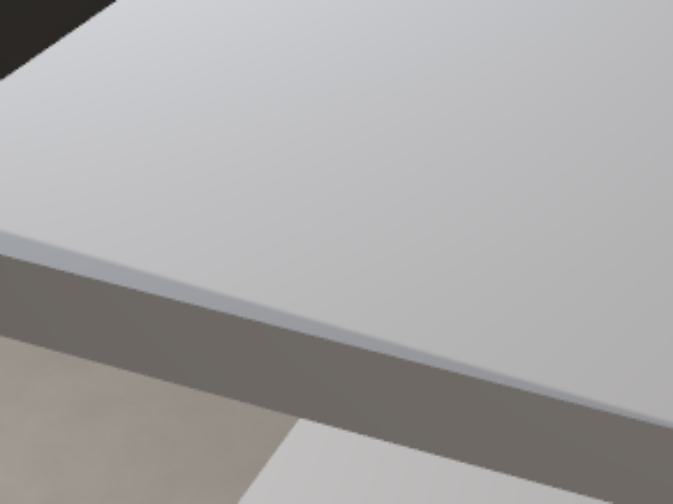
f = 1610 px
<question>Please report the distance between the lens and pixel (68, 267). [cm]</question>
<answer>24.8 cm</answer>
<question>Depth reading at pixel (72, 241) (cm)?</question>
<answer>25.4 cm</answer>
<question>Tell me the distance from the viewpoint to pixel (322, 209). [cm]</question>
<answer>26.5 cm</answer>
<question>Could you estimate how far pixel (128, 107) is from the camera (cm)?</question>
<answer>29.4 cm</answer>
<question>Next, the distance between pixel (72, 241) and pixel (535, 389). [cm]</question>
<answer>7.8 cm</answer>
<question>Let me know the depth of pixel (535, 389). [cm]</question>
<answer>22.4 cm</answer>
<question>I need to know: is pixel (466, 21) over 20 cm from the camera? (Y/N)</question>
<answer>Y</answer>
